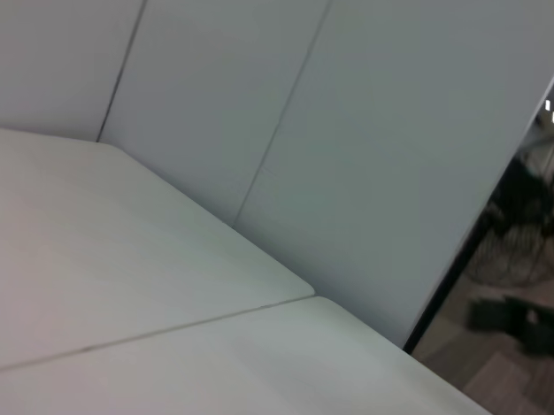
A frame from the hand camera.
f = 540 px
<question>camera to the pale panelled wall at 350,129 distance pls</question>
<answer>I'd estimate 90.3 centimeters.</answer>
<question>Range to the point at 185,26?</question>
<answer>It's 106.3 centimeters away.</answer>
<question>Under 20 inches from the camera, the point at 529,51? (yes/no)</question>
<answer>no</answer>
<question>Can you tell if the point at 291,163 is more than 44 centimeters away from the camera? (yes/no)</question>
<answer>yes</answer>
